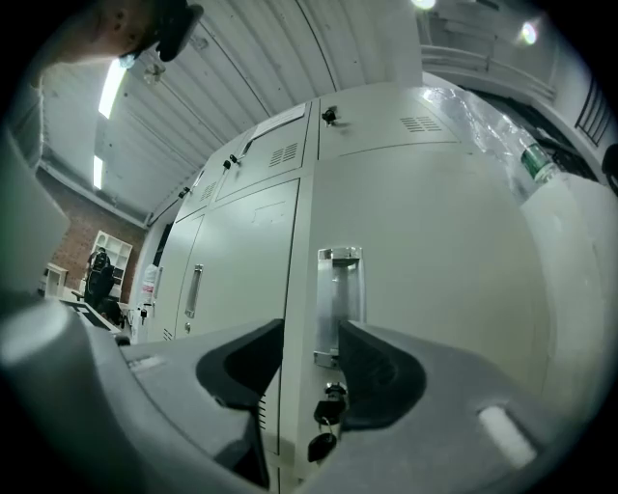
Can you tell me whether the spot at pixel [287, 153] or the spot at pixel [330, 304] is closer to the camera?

Going with the spot at pixel [330, 304].

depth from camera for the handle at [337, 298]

127 mm.

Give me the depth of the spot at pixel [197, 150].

Maybe 1524 mm.

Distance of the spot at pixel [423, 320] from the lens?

About 98 mm.

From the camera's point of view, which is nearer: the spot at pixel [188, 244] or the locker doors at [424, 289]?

The closer one is the locker doors at [424, 289].

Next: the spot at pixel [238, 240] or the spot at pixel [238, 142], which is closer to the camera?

the spot at pixel [238, 240]

